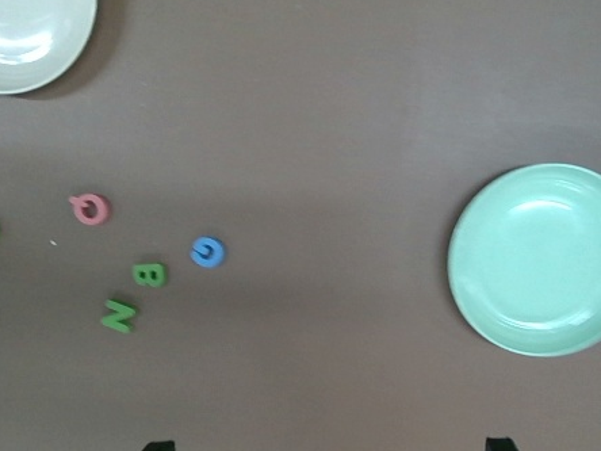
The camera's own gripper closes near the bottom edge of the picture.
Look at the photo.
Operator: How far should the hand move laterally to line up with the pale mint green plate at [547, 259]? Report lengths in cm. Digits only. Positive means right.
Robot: 20.4
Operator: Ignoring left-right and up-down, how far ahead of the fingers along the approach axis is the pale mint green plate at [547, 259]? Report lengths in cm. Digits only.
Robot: 38.5
